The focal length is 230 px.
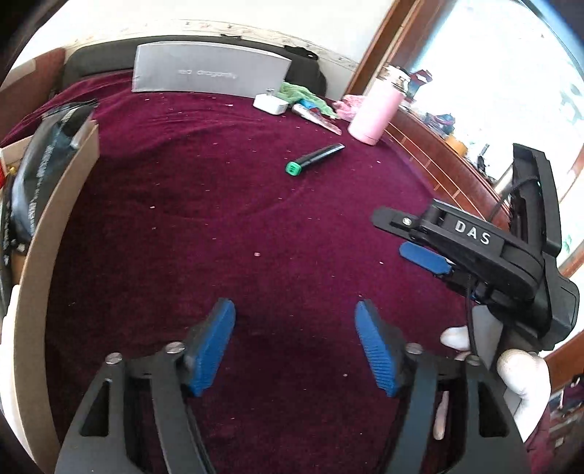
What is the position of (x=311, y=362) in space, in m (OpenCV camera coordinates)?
(0.011, 0.067, 0.117)

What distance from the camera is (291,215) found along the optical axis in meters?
0.187

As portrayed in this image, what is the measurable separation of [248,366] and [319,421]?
2.02 inches

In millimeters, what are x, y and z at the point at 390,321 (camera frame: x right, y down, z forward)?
(76, 58, 155)

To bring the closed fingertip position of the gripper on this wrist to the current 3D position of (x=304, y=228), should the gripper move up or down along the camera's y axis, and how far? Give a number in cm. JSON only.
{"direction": "up", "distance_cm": 4.9}

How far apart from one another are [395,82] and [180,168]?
39.6cm

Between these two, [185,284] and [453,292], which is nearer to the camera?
[185,284]

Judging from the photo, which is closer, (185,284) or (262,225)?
(185,284)

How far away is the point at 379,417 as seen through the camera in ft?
0.341

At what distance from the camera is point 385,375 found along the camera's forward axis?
0.067 m

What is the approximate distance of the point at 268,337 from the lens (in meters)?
0.119

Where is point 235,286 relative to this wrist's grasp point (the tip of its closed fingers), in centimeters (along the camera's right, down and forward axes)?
(-3.5, -1.1, 0.1)

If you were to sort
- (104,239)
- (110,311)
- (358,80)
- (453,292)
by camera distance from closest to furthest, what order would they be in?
(110,311)
(104,239)
(453,292)
(358,80)

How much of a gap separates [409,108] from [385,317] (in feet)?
4.150

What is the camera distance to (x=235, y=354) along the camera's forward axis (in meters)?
0.106

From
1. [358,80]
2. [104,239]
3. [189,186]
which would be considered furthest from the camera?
[358,80]

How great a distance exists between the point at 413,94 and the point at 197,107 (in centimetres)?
124.7

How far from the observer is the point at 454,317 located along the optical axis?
18.7 cm

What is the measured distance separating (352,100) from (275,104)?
256mm

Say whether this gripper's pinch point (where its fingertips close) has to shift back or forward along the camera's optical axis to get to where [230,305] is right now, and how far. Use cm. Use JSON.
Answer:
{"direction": "back", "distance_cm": 2.3}

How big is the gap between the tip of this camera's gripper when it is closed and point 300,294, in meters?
0.015

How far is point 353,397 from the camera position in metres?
0.110

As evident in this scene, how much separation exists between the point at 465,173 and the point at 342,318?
92.6 cm

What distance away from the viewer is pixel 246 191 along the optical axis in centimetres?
18.7

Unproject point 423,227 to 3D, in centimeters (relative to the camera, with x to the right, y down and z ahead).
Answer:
(7.0, -1.0, 10.5)

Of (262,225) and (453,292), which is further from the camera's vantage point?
(453,292)

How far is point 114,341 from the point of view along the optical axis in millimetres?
82
